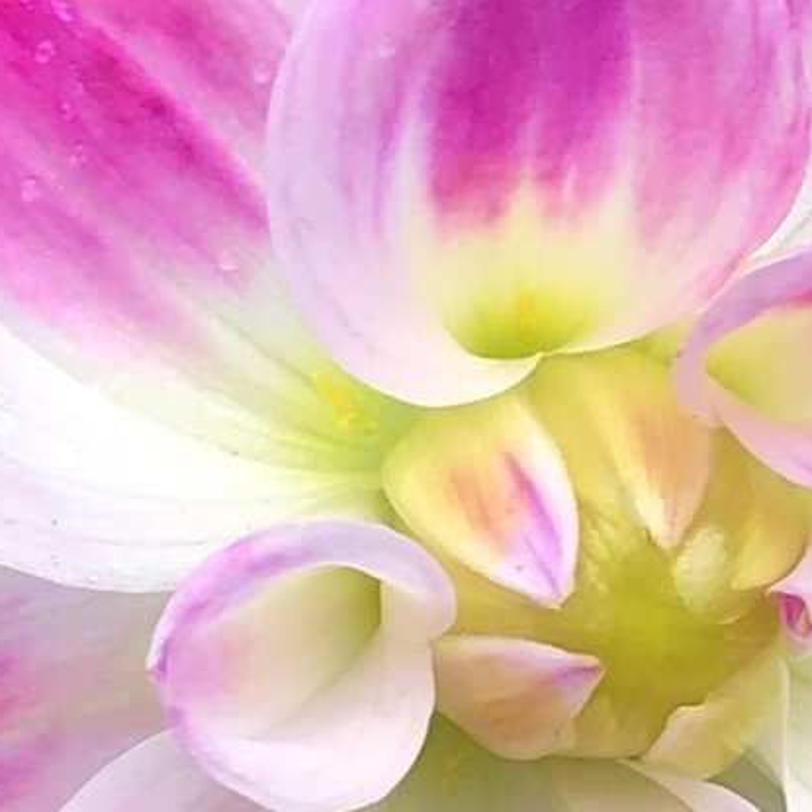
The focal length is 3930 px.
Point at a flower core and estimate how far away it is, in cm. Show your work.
Location: (617, 564)
Edge pixels: (396, 447), (781, 658)
Span in the image = √((781 − 396)² + (658 − 447)²) = 439 px
Real span ≈ 2.2 cm
Depth = focal length × real span ÷ span in the image = 3930 × 2.2 ÷ 439 = 19.7 cm
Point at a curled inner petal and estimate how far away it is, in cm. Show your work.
Location: (304, 664)
Edge pixels: (218, 781), (398, 535)
Span in the image = √((398 − 218)² + (781 − 535)²) = 305 px
Real span ≈ 1.4 cm
Depth = focal length × real span ÷ span in the image = 3930 × 1.4 ÷ 305 = 18.0 cm
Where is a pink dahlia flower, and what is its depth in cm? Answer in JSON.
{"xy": [539, 564], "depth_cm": 18.7}
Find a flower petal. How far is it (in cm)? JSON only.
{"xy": [2, 186], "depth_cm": 18.7}
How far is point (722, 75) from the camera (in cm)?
18.2
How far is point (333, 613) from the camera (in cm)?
19.4
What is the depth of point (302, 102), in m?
0.180
